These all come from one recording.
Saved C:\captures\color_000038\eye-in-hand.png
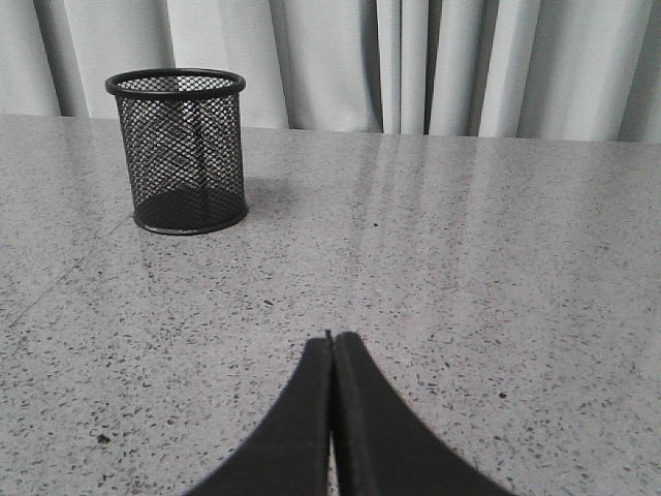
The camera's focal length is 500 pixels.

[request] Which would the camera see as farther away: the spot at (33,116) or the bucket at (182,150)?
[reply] The spot at (33,116).
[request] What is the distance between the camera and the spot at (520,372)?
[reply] Approximately 0.231 m.
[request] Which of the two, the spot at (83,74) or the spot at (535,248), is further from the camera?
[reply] The spot at (83,74).
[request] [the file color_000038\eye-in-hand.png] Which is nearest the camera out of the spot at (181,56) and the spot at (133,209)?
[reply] The spot at (133,209).
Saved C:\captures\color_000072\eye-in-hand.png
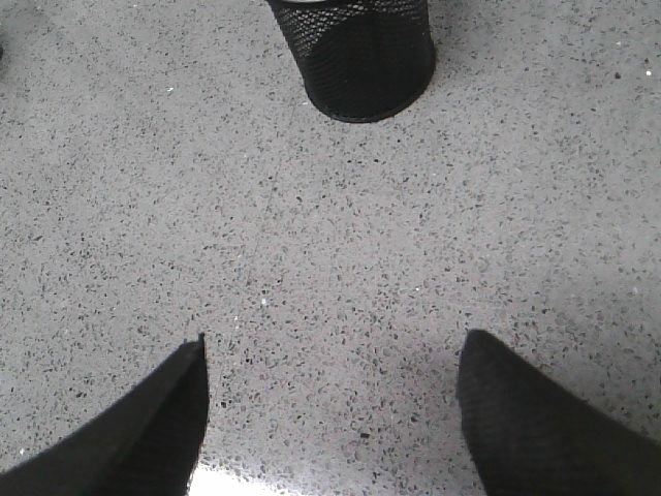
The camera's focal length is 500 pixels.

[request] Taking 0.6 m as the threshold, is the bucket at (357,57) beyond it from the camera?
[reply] No.
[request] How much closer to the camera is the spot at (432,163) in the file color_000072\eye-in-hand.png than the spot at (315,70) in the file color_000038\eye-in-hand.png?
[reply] 0.335 m.
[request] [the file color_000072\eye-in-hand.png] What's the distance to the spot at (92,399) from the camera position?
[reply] Approximately 0.277 m.
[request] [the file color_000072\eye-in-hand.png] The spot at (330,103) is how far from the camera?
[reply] Approximately 0.299 m.
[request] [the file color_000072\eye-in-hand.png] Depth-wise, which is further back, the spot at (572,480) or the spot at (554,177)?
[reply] The spot at (554,177).
